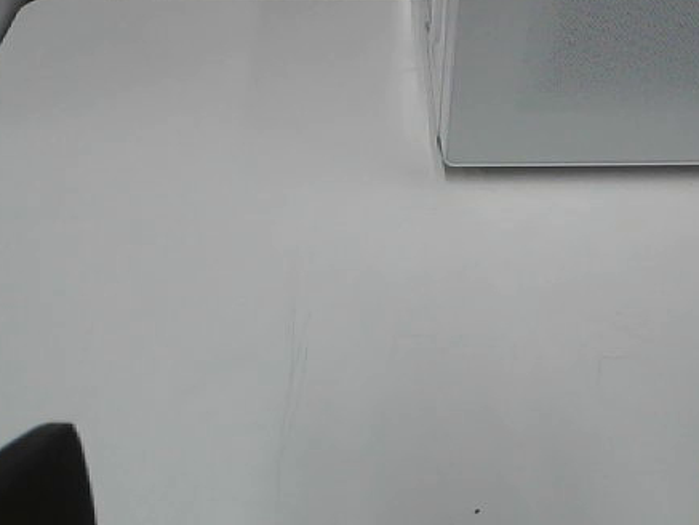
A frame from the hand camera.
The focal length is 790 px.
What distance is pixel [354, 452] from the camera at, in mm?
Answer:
406
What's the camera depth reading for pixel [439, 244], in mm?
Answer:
505
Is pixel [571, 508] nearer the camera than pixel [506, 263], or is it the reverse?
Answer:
pixel [571, 508]
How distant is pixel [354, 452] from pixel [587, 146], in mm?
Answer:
262
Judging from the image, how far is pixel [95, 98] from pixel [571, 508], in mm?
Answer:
455
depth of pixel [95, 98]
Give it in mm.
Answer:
620
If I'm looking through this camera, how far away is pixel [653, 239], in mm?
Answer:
500
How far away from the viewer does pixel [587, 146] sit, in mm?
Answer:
521
